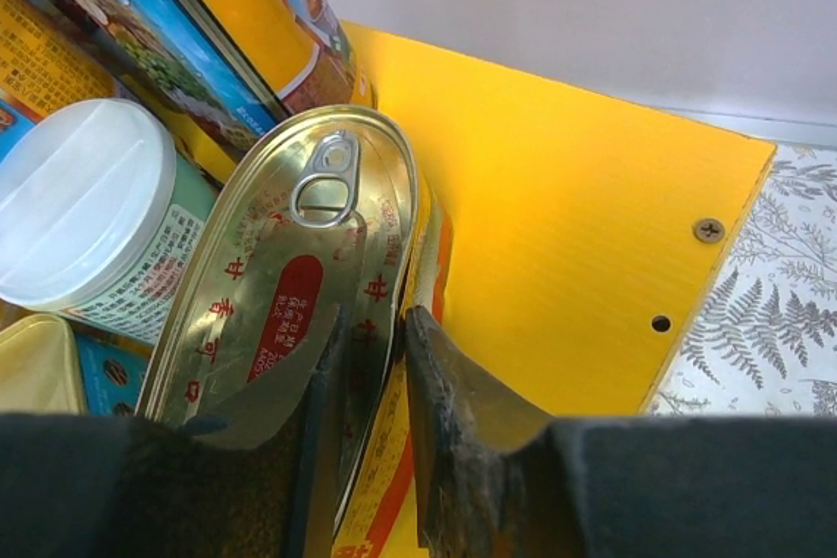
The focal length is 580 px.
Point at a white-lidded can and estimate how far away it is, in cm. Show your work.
Pixel: (93, 210)
Edge pixels: (51, 311), (137, 105)
Size in the image = √((137 − 51)² + (311 − 105)²) = 223 px
Actual size ≈ 6.3 cm
Depth = focal length × actual size ÷ size in the image = 580 × 6.3 ÷ 223 = 16.4 cm
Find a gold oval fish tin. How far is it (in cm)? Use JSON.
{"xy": [314, 218], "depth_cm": 16.9}
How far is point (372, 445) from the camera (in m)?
0.136
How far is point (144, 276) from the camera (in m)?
0.160
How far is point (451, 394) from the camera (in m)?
0.087
